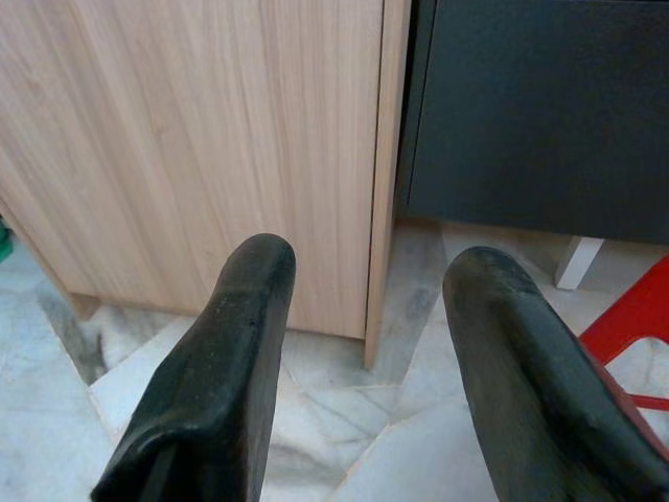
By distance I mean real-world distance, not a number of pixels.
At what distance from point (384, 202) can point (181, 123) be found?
0.235m

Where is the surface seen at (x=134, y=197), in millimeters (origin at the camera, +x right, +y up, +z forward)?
(-264, 70, 547)

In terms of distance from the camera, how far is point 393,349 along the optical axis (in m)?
0.765

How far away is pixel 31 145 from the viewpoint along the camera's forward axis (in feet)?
1.704

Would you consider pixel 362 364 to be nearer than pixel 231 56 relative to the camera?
No

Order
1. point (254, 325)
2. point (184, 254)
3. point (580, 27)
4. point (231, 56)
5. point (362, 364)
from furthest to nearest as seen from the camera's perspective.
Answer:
point (362, 364) → point (184, 254) → point (580, 27) → point (231, 56) → point (254, 325)

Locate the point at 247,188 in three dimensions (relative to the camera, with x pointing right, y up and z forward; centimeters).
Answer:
(-10.7, 7.3, 49.8)

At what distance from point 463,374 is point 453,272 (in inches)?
0.95

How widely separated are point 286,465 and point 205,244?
34.6 centimetres

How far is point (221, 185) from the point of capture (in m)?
0.503

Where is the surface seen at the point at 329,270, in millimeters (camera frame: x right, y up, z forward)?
(-11, -26, 572)

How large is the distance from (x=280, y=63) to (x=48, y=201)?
1.372ft

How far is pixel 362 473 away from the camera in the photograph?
2.013ft

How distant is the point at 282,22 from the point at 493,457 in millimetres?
372

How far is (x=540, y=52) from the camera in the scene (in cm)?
48.3

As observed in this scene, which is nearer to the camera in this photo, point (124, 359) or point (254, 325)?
point (254, 325)

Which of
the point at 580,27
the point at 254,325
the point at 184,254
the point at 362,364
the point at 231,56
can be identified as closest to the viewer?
the point at 254,325

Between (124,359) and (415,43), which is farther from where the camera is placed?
(124,359)

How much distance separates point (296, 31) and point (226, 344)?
362mm

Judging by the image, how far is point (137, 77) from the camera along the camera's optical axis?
1.391ft

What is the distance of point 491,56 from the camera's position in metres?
0.496

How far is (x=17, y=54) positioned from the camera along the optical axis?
433mm

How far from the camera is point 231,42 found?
379 mm
